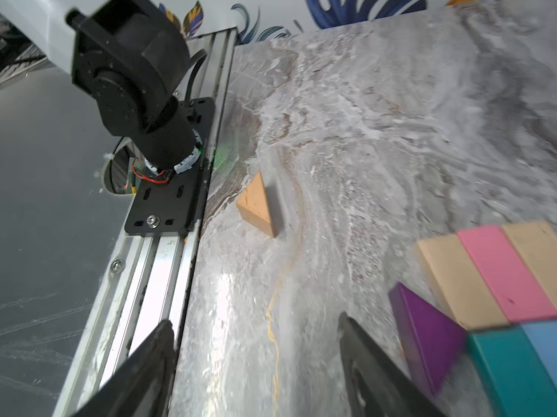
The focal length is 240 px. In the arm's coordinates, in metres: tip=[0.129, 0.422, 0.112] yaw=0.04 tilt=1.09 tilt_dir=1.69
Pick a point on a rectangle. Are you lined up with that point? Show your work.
Rectangle: pixel (522, 299)
Going straight down, the gripper lands at: (279, 356)
Gap right in the image ≈ 0.160 m
Gap up in the image ≈ 0.029 m
Image right, in the arm's axes = (cos(yaw), sin(yaw)) = (cos(0.04), sin(0.04)) = (0.999, 0.040)
Image up, in the arm's axes = (-sin(yaw), cos(yaw)) = (-0.040, 0.999)
Move = gap right × image right + gap up × image up = 0.160 × (0.999, 0.040) + 0.029 × (-0.040, 0.999) = (0.159, 0.035) m
Goal = tip + move = (0.129, 0.422) + (0.159, 0.035) = (0.288, 0.457) m
Distance to move = √(0.159² + 0.035²) = 0.163 m
Lined up (within 0.02 m)? 0.163 ≥ 0.02, so no
